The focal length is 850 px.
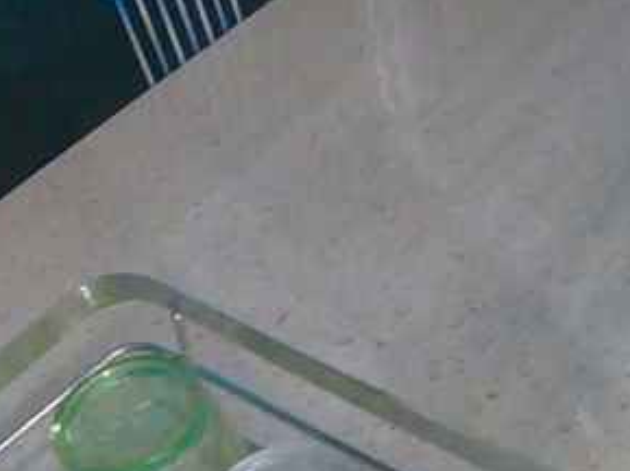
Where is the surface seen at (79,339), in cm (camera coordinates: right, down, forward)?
(-13.6, 6.0, 48.8)

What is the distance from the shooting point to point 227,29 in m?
0.770

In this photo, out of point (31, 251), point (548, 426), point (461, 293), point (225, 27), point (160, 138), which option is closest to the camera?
point (548, 426)

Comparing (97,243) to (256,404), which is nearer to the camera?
(256,404)

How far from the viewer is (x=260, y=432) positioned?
0.403 meters

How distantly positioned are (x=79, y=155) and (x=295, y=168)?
18.4cm

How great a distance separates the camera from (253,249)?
20.40 inches

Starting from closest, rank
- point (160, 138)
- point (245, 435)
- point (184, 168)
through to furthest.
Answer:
point (245, 435) → point (184, 168) → point (160, 138)

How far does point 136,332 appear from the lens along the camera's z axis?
48.2cm

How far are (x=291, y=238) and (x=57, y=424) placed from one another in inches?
9.84

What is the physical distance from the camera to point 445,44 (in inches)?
26.00

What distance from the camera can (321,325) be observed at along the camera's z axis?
451mm

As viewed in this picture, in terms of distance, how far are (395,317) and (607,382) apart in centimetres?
11.4

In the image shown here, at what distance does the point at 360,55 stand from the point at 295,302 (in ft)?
0.902

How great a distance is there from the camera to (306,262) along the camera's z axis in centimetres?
49.7

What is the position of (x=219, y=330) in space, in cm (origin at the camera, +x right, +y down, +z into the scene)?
(-3.5, 3.5, 30.8)

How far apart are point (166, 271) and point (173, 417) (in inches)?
9.66

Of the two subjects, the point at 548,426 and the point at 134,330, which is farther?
the point at 134,330

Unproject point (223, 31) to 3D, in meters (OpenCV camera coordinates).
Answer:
(-0.079, -0.175, 0.766)

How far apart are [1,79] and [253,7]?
0.255 m

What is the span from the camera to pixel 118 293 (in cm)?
33.5

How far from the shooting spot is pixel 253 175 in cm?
58.1

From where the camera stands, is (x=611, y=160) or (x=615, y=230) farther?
(x=611, y=160)
